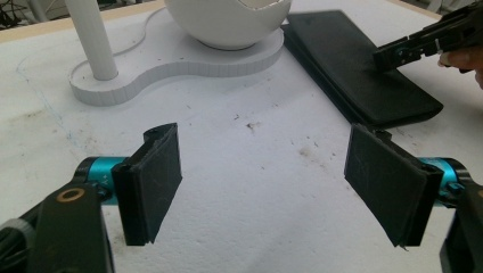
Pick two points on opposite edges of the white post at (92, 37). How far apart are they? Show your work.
True size ≈ 1.9 cm
Edges: (81, 42), (105, 33)
Size in the image = √((105 − 81)² + (42 − 33)²) = 26 px
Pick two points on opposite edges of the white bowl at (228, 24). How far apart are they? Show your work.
True size ≈ 10.1 cm
Edges: (179, 25), (279, 25)
Size in the image = 279 − 179 = 100 px
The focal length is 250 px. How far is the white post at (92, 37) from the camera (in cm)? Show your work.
Distance = focal length × true size ÷ size in the image = 250 × 1.9 ÷ 26 = 18.3 cm
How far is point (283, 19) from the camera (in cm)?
25.4
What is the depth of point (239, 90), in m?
0.25
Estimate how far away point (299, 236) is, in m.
0.16
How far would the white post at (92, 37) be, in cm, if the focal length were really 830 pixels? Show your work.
Distance = focal length × true size ÷ size in the image = 830 × 1.9 ÷ 26 = 60.7 cm
